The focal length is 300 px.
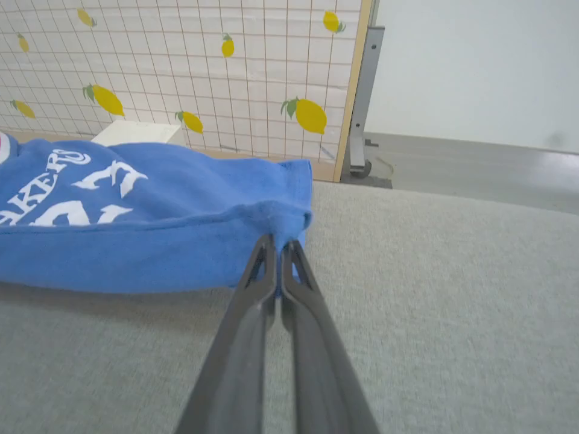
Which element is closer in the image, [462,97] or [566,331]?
[566,331]

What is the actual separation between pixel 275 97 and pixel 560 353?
0.692 m

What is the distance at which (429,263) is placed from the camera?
0.251 m

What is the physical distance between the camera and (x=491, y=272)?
249mm

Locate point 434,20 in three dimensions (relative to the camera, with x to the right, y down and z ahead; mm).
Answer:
(348, -473, 722)

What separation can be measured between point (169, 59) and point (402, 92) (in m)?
0.635

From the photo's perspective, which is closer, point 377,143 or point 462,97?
point 462,97

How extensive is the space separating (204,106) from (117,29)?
0.875ft

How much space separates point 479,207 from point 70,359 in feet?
1.217

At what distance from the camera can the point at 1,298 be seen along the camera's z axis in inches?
7.92

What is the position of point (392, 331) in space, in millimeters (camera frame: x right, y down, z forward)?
(69, 77, 205)

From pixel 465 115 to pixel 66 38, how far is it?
1.106m

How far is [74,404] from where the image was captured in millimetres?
159

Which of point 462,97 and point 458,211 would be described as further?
point 462,97

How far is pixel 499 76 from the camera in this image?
79.0 centimetres

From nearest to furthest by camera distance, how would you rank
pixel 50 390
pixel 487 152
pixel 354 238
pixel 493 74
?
1. pixel 50 390
2. pixel 354 238
3. pixel 493 74
4. pixel 487 152

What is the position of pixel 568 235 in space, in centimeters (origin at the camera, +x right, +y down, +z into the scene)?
(26.5, 1.7, 29.2)

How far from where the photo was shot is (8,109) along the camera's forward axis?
35.24 inches

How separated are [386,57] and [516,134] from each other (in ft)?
1.483

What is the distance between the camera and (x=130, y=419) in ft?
0.513

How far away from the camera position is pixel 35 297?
0.204 metres

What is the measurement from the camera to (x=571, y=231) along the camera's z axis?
0.297 meters

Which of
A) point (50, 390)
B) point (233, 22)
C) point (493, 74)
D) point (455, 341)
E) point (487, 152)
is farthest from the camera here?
point (487, 152)
